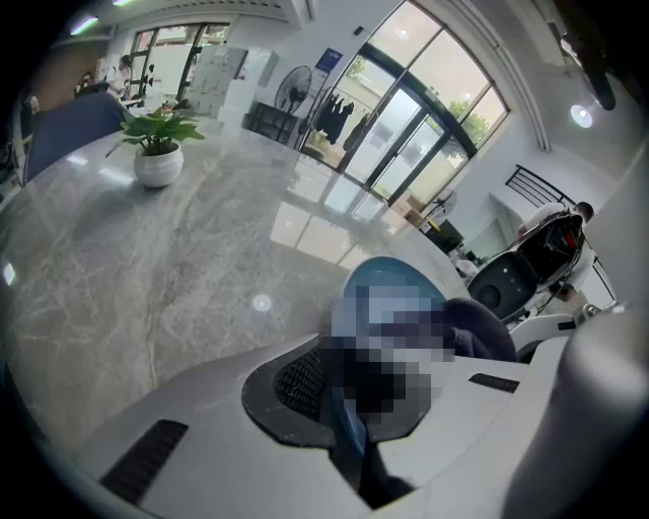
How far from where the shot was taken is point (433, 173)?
3007mm

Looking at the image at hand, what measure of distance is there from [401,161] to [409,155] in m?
0.231

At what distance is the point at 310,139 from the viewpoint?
2.637m

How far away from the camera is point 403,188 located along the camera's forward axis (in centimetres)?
332.0

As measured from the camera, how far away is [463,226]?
3.722m

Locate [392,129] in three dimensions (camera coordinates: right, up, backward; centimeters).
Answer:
(129.5, 261.0, -242.7)

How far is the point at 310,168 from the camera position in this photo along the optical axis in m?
0.389

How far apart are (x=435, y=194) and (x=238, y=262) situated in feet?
15.223

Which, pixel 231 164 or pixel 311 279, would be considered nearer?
pixel 311 279

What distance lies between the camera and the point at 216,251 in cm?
11.9

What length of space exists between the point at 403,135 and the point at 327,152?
5.393 ft

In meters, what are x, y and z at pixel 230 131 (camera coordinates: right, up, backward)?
(-0.278, 0.360, -0.316)

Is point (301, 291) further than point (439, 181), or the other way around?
point (439, 181)

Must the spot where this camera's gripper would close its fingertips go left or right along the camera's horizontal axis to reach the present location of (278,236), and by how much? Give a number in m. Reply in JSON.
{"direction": "left", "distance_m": 0.066}

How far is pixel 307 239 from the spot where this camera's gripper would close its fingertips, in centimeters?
12.1

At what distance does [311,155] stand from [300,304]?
3.543 m

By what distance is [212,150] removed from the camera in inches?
8.37

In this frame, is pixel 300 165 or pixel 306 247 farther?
pixel 300 165

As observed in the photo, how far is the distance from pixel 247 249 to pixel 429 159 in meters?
4.204

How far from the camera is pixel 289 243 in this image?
17.4 centimetres

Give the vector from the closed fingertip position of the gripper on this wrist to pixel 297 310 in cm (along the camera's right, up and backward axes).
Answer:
(-3.5, 0.7, -1.9)

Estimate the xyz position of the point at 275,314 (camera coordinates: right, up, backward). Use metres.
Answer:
(-0.043, -0.046, -0.116)

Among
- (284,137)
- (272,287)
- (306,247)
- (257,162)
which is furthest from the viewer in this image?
(284,137)

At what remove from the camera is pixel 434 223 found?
3.175 m

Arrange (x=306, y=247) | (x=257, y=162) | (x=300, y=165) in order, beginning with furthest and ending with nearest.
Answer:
(x=300, y=165)
(x=257, y=162)
(x=306, y=247)

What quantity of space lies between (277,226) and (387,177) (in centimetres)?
381.2
